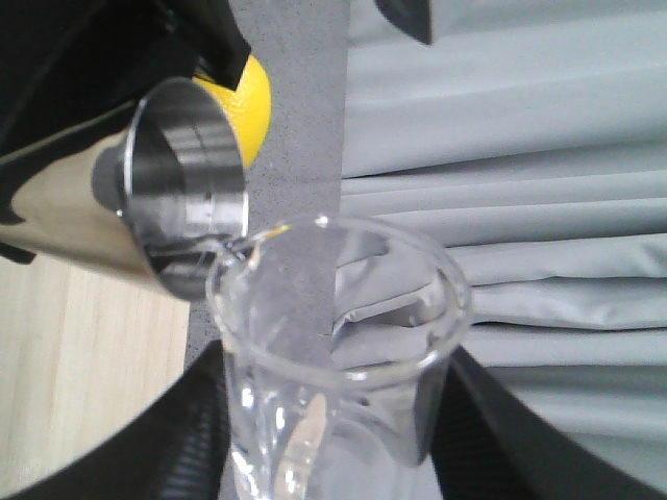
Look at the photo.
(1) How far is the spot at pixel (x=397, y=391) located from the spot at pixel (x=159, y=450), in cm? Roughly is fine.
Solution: The estimated distance from the spot at pixel (x=159, y=450) to the spot at pixel (x=397, y=391) is 4 cm.
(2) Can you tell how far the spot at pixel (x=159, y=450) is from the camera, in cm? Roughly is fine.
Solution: By my estimate, the spot at pixel (x=159, y=450) is 7 cm from the camera.
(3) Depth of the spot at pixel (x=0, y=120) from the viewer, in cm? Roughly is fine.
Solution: The camera sees the spot at pixel (x=0, y=120) at a depth of 10 cm.
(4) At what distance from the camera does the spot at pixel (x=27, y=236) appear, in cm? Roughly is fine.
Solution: The distance from the camera to the spot at pixel (x=27, y=236) is 11 cm.
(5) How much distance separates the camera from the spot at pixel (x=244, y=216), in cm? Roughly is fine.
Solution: The distance between the lens and the spot at pixel (x=244, y=216) is 13 cm.
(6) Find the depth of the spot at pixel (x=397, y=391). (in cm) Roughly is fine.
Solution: The spot at pixel (x=397, y=391) appears at a camera distance of 9 cm.
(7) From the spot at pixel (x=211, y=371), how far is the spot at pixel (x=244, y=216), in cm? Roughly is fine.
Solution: Going straight from the spot at pixel (x=211, y=371) to the spot at pixel (x=244, y=216) covers 5 cm.
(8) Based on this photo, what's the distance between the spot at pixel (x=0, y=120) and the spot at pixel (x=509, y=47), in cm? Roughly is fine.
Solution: The vector from the spot at pixel (x=0, y=120) to the spot at pixel (x=509, y=47) has a length of 66 cm.
